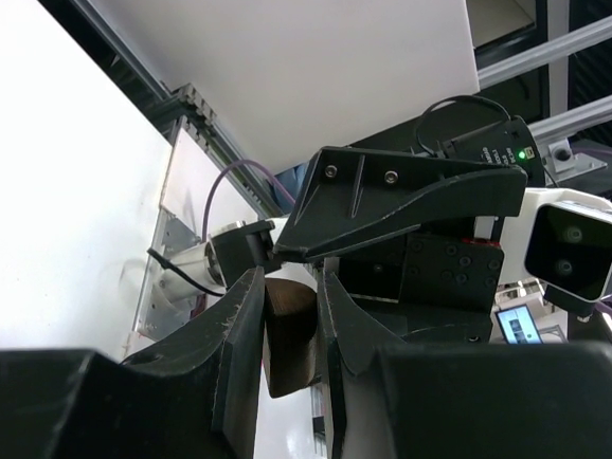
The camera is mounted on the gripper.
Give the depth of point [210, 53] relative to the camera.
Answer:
30.6 in
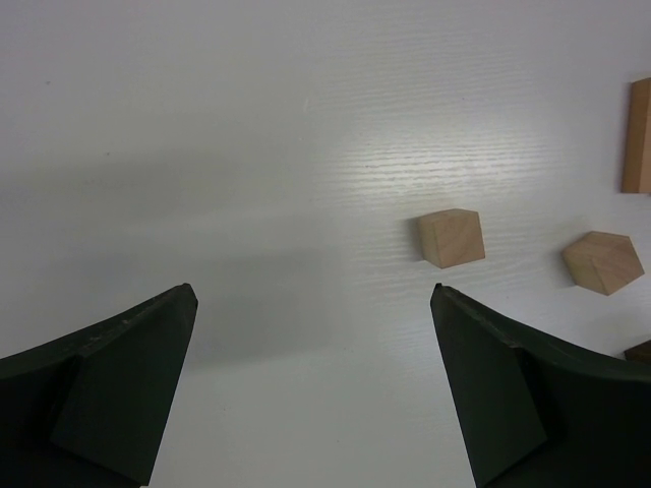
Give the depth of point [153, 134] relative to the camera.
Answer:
9.5 in
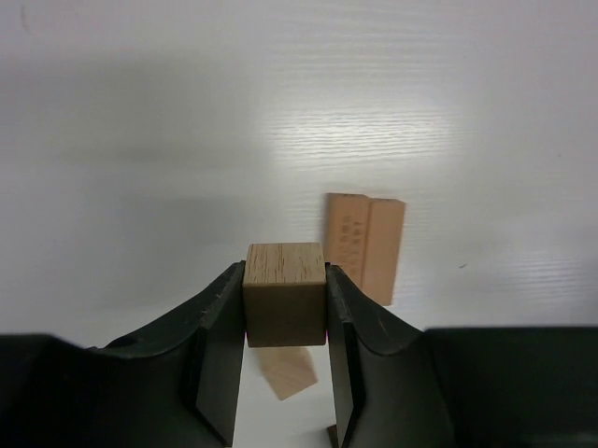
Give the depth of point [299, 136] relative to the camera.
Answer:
9.2 in
